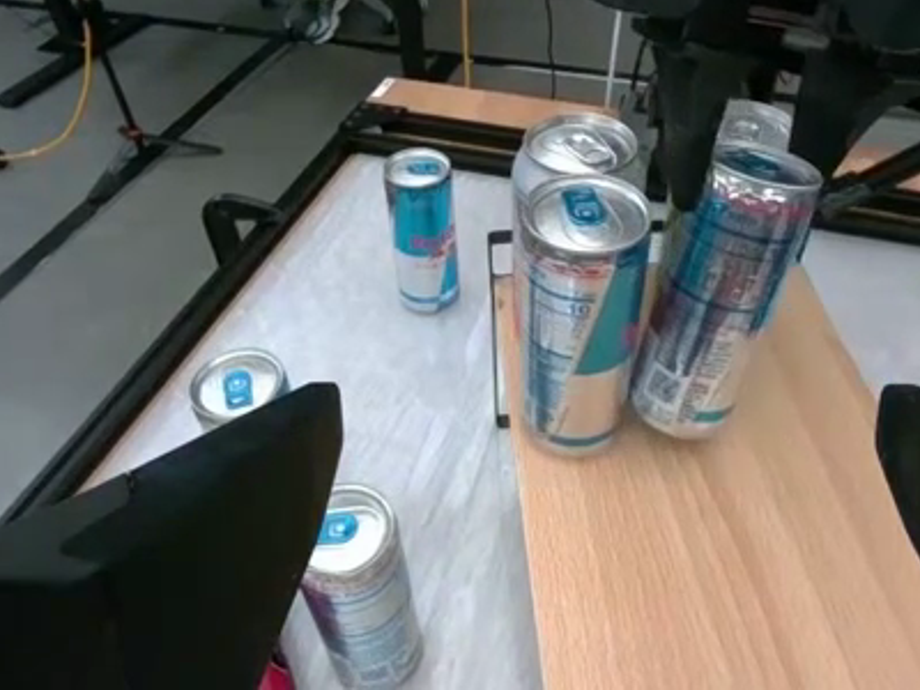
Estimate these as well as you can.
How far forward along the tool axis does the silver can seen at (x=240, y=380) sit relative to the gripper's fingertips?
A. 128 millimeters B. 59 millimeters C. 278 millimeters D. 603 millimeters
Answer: C
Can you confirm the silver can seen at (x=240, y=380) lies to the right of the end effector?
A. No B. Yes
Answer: A
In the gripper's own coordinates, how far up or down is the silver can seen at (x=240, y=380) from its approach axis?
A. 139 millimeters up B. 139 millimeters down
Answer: B
